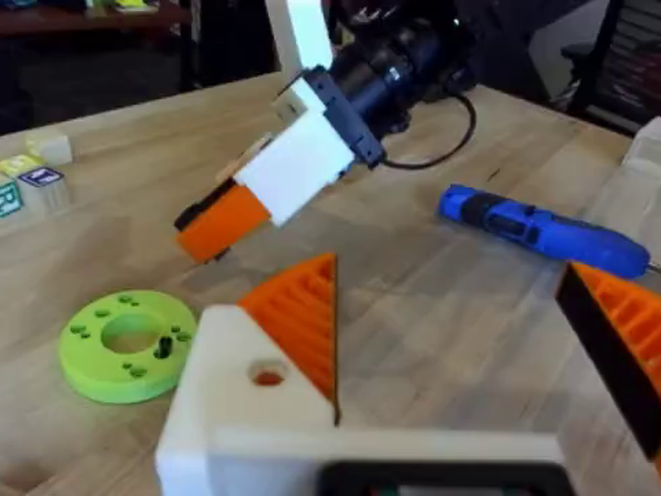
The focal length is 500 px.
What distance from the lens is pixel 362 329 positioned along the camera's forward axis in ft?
1.333

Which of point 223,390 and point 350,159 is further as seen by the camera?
point 350,159

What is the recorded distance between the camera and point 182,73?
286.1cm

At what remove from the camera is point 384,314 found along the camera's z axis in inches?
16.72

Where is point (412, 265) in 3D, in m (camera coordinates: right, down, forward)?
(0.079, 0.017, 0.485)

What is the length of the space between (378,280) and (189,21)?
4.631ft

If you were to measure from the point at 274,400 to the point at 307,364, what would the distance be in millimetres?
17

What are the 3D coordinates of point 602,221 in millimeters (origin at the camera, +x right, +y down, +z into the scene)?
(331, -33, 611)

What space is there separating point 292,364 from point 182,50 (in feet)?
9.998

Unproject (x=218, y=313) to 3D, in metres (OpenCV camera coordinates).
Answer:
(-0.028, 0.016, 0.126)

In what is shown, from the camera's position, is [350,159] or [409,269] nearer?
[350,159]

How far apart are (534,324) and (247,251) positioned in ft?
0.875

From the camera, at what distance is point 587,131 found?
0.857 meters

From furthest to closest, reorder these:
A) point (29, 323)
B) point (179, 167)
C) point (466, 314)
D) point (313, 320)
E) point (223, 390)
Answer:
1. point (179, 167)
2. point (466, 314)
3. point (29, 323)
4. point (313, 320)
5. point (223, 390)

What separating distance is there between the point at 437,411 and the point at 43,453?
9.85 inches

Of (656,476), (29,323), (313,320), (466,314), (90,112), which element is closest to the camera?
(313,320)

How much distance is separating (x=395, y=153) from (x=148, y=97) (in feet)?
8.423

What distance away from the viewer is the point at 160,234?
0.470 meters

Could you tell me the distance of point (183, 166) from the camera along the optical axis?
0.577 m

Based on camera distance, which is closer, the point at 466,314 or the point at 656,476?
the point at 656,476

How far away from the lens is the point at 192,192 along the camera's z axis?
21.11 inches

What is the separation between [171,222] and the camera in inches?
19.22

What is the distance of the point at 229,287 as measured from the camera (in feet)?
1.393
